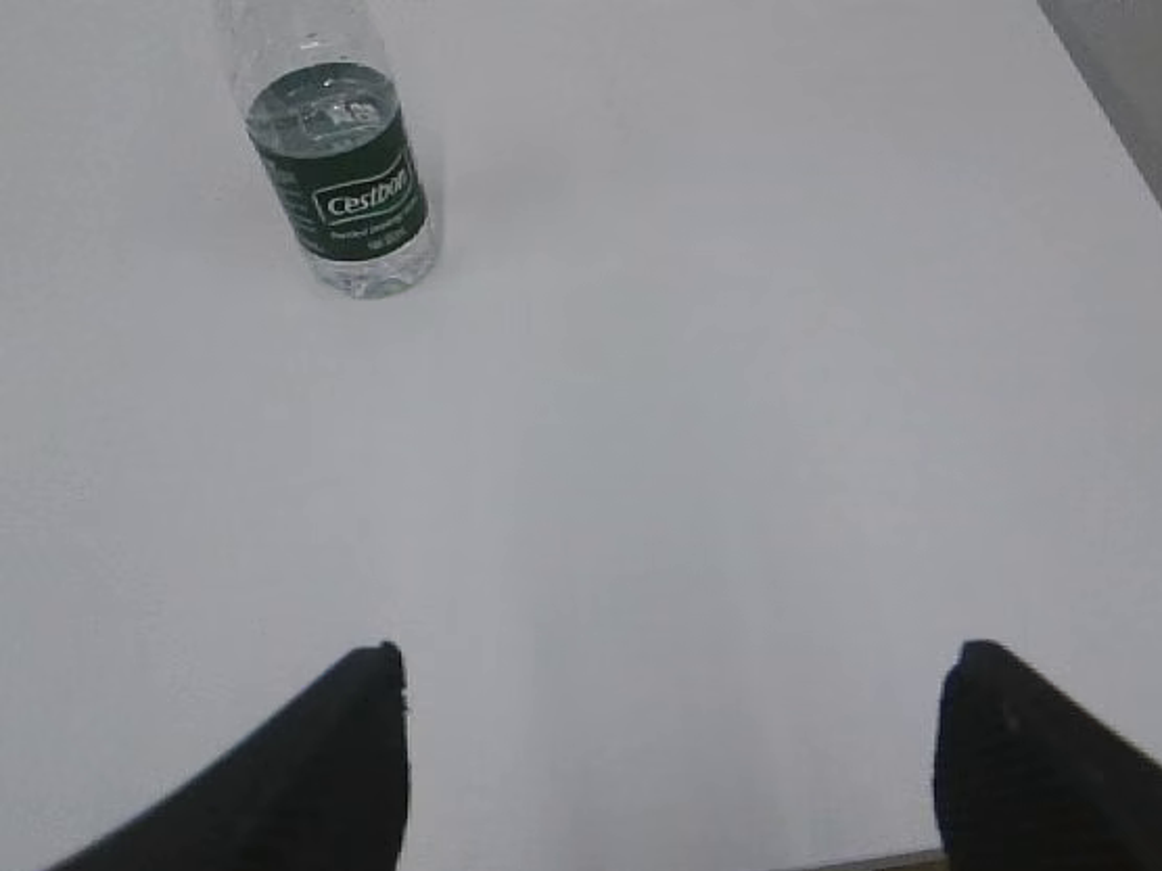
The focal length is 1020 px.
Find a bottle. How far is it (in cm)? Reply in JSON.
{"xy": [341, 168], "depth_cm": 38.9}
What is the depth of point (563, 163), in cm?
49.9
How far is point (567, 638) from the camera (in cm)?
35.8
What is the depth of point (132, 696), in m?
0.347
